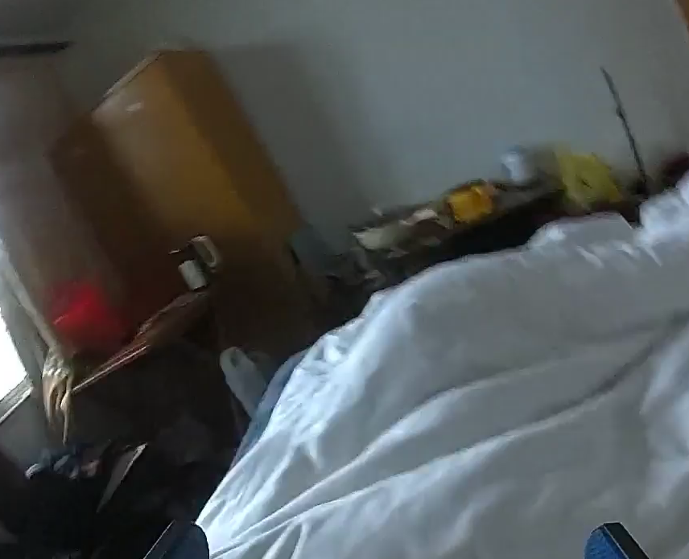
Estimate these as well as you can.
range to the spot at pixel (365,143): 2494 millimetres
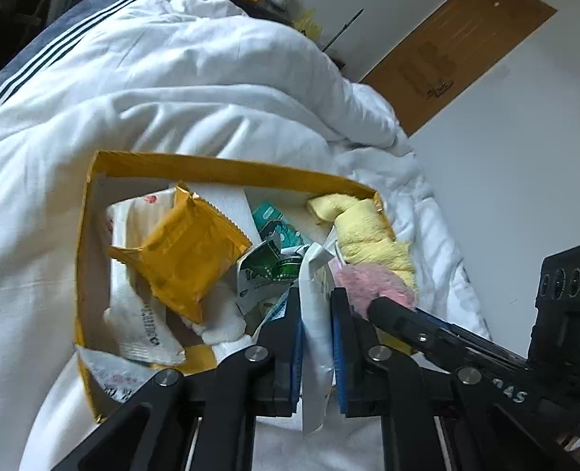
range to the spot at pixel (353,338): 86 millimetres
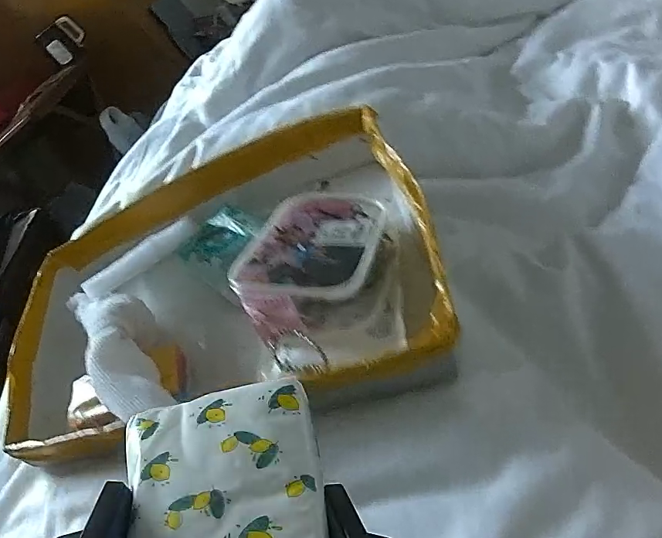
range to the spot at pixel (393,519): 162 millimetres
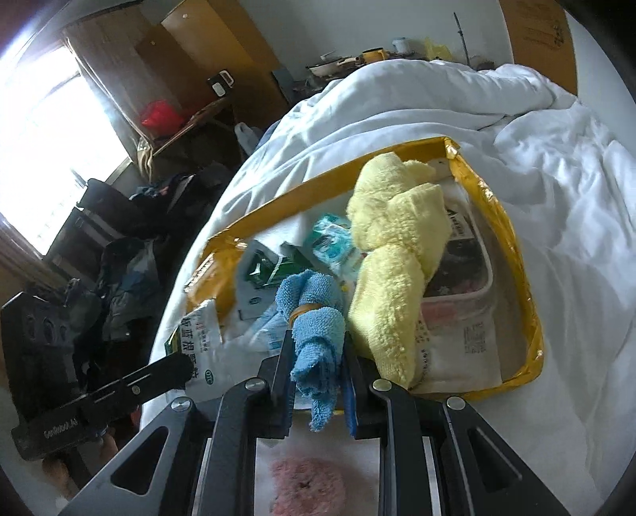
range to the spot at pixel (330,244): 209 millimetres
